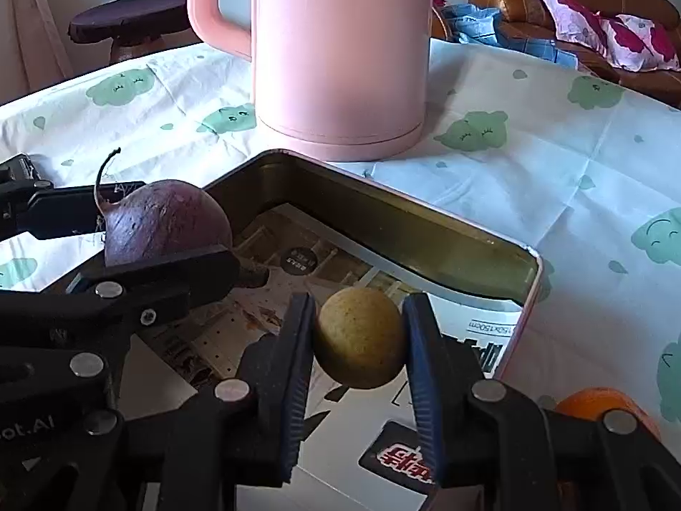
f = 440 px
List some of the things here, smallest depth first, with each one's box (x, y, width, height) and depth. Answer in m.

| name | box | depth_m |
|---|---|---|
| orange fruit | [555, 388, 105, 52] | 0.121 |
| rectangular metal tray | [206, 150, 336, 157] | 0.198 |
| blue denim clothing | [440, 4, 137, 66] | 1.265 |
| pink floral pillow | [602, 17, 58, 55] | 2.059 |

